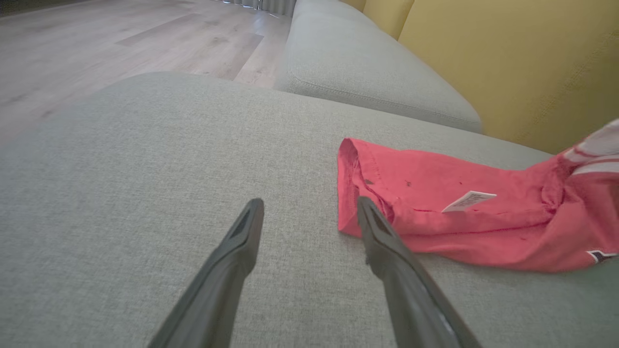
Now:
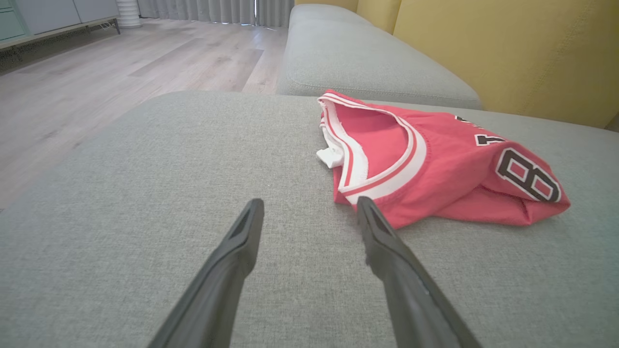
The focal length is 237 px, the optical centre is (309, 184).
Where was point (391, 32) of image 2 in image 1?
[397, 37]
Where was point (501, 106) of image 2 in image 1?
[500, 131]
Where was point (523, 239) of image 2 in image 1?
[537, 297]
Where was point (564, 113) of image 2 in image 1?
[561, 147]
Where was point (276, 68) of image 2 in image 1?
[274, 57]
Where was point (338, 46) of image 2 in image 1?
[344, 45]
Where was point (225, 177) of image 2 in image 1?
[209, 190]
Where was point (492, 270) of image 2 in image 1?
[507, 335]
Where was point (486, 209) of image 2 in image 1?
[504, 261]
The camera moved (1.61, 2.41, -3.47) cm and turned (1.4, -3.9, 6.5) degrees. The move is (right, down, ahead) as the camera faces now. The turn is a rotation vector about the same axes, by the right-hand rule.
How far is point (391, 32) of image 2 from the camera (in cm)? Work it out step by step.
Same point in image 1: (397, 37)
Lens distortion: small
Corrected for the turn = (397, 37) rotated by (-1.4, 3.9, -6.5) degrees = (397, 31)
Parallax in x = 397 − 391 = 6 px, too small to triangulate
Depth by eye ≈ 141.1 cm
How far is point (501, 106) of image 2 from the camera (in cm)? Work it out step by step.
Same point in image 1: (500, 131)
Lens distortion: too large to triangulate
Depth by eye ≈ 61.7 cm
